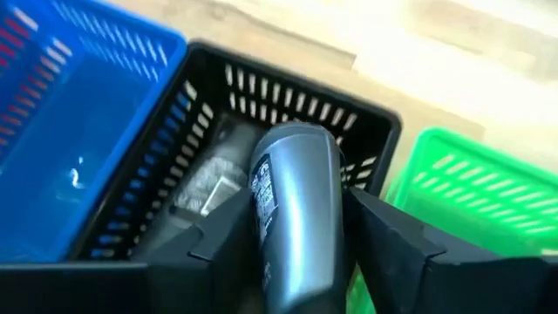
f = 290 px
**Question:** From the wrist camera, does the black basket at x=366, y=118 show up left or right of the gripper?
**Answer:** Right

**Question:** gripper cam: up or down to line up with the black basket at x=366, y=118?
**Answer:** Up

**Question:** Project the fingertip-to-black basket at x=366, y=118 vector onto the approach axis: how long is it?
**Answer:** About 3.7 cm

